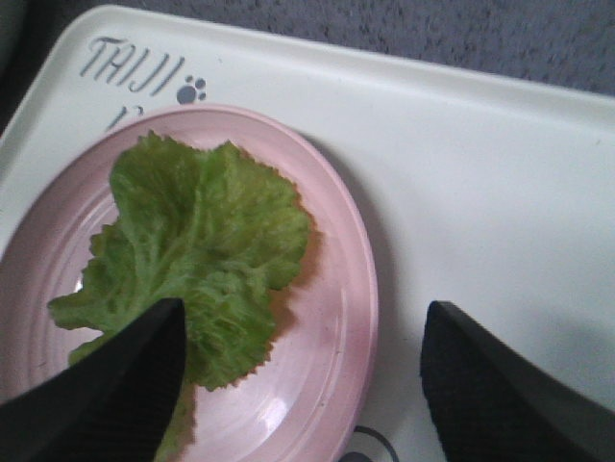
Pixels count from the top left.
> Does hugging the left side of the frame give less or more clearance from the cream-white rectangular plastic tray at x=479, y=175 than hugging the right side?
more
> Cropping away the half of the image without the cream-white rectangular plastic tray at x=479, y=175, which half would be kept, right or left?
right
